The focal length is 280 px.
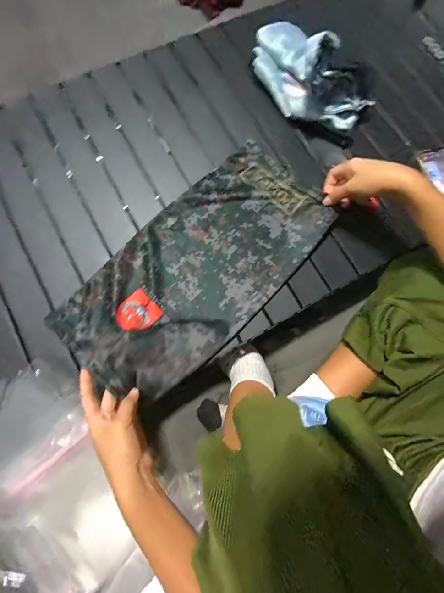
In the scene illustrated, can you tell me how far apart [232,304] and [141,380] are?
17.9cm

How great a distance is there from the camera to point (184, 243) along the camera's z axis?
47.3 cm

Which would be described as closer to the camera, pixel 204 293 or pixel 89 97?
pixel 204 293

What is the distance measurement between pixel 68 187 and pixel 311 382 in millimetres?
543

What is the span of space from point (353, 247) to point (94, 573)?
0.622m

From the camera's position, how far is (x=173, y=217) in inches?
18.81

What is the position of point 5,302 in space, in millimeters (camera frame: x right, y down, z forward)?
(-347, 10, 450)

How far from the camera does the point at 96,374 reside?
38.0 centimetres

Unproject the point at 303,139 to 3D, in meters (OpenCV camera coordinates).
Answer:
(0.156, -0.301, 0.540)

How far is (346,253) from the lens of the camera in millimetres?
493

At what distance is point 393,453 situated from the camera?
36.2 centimetres

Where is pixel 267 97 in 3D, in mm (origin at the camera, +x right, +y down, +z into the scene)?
(89, -386, 545)

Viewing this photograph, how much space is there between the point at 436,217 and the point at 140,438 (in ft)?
1.543

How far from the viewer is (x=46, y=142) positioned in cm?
50.8

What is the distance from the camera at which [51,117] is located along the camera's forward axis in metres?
0.516

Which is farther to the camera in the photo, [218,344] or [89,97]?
[89,97]

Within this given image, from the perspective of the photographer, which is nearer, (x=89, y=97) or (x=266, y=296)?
(x=266, y=296)

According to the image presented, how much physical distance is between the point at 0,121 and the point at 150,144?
0.898ft

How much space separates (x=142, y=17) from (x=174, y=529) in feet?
6.205

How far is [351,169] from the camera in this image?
432 mm

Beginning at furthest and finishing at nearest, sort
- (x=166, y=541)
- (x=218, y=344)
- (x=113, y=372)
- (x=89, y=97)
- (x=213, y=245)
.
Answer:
(x=89, y=97) → (x=213, y=245) → (x=218, y=344) → (x=113, y=372) → (x=166, y=541)

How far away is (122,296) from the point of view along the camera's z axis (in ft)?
1.468

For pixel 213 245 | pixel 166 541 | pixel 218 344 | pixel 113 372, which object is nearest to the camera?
pixel 166 541
